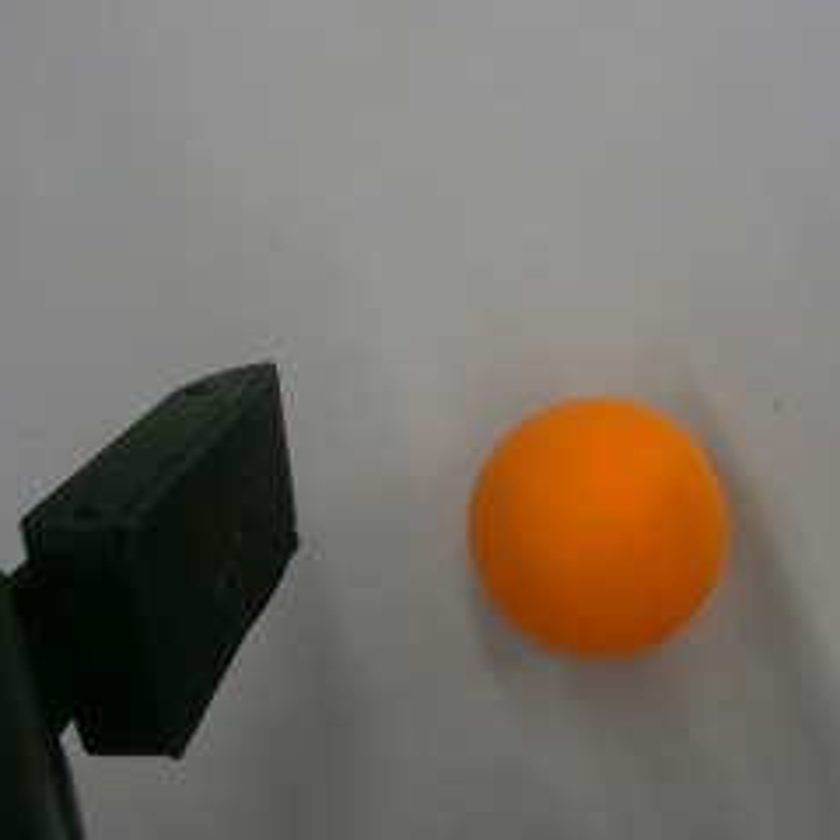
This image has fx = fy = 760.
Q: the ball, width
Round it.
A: 0.04 m
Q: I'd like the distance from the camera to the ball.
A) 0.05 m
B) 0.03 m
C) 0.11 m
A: C
